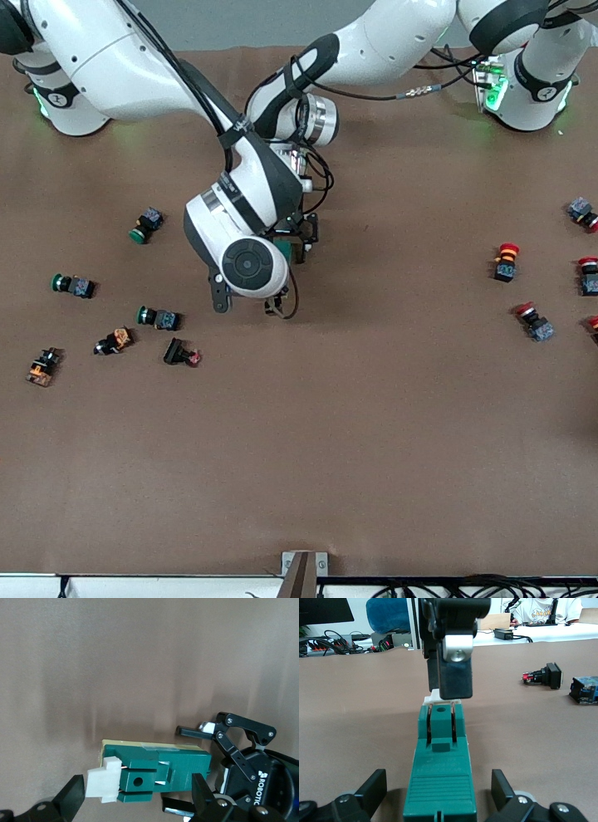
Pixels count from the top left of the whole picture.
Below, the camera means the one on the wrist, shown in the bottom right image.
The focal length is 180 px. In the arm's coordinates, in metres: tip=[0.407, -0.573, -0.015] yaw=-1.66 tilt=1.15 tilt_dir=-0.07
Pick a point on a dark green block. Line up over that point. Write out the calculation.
Dark green block: at (441, 784)
Spot straight below the gripper: (438, 780)
Offset right in the picture ≈ 0.007 m
Offset up in the picture ≈ -0.033 m
Picture right, in the arm's axes = (cos(yaw), sin(yaw)) = (cos(-1.66), sin(-1.66)) = (-0.089, -0.996)
Picture up, in the arm's axes = (-sin(yaw), cos(yaw)) = (0.996, -0.089)
Move = offset right · picture right + offset up · picture up = 0.007 · (-0.089, -0.996) + (-0.033) · (0.996, -0.089) = (-0.033, -0.004) m
Goal = tip + move = (0.407, -0.573) + (-0.033, -0.004) = (0.374, -0.577) m
Distance to move = √((-0.033)² + (-0.004)²) = 0.033 m
Already lined up (within 0.02 m)? 0.033 ≥ 0.02, so no
